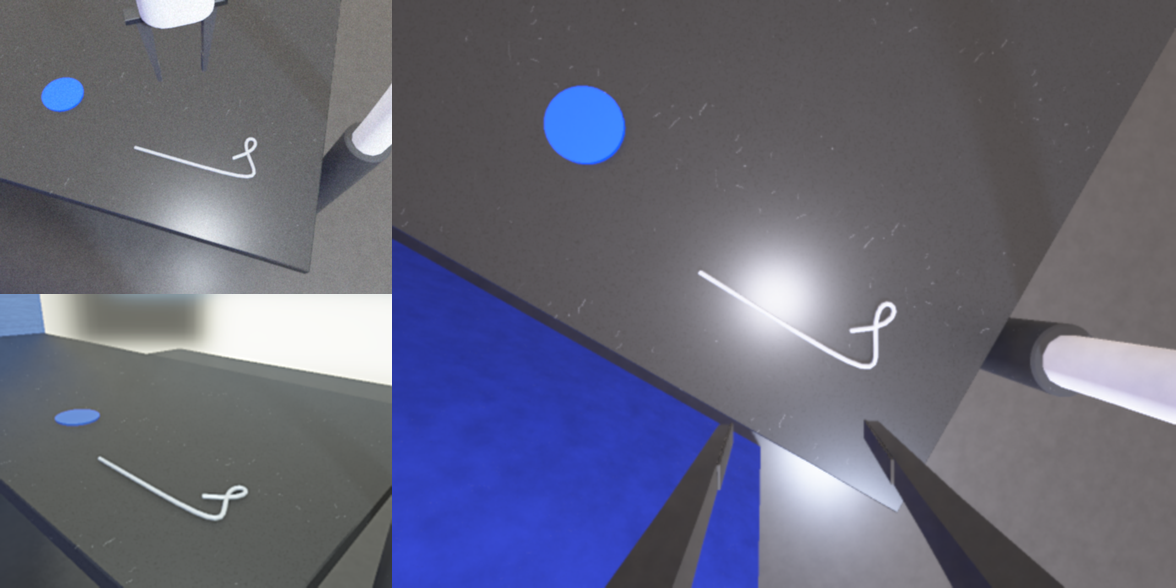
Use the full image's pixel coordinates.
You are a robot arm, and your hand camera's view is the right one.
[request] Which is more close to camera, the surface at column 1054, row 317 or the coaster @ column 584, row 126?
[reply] The coaster @ column 584, row 126.
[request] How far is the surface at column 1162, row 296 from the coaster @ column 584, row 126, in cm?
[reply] 202.9 centimeters.
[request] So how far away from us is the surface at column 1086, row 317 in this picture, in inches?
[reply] 51.2 inches.
